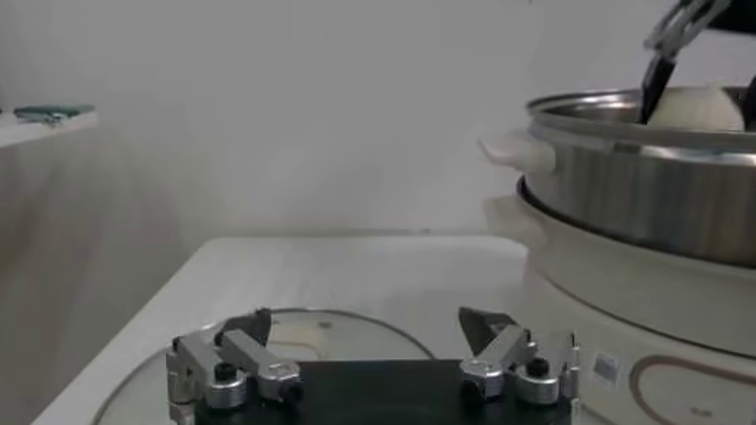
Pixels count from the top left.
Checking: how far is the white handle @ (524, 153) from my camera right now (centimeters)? 34.4
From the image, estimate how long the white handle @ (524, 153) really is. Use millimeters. 49
